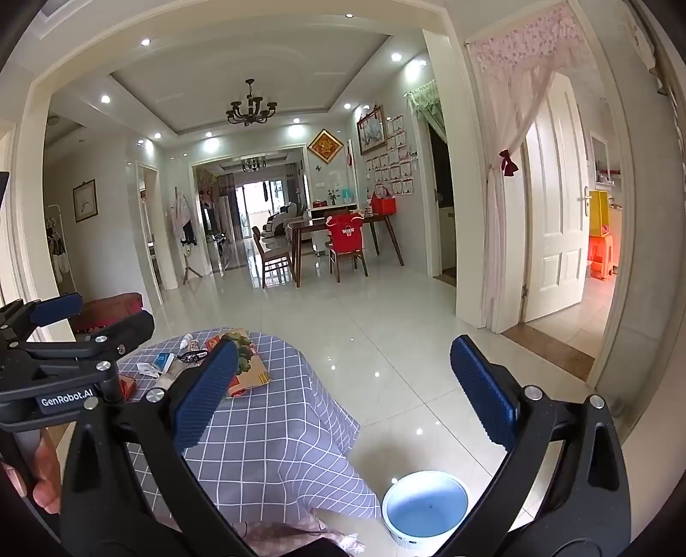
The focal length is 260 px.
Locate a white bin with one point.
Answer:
[425,506]

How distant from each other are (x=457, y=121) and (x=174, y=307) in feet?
12.00

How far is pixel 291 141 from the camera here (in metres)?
4.35

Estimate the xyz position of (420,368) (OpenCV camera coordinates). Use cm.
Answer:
(45.2, 62.1, 144.7)

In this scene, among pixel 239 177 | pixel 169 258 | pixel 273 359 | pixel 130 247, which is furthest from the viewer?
pixel 239 177

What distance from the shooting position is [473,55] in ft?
3.71

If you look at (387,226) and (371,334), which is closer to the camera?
(371,334)

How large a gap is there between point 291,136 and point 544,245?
4297 millimetres

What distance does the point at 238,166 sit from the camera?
4731mm

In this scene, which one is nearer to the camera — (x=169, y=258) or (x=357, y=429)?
(x=357, y=429)

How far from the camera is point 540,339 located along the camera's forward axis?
1.39 metres

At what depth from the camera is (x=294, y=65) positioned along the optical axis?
2.38 m

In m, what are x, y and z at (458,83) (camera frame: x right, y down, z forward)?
(0.759, -1.201, 1.332)

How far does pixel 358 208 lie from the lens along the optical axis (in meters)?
4.54

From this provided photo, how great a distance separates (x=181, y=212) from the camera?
147.51 inches

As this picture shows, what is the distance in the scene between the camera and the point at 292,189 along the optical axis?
16.566 ft

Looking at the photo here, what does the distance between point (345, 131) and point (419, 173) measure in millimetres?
2362

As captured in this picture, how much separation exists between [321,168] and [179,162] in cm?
266.2
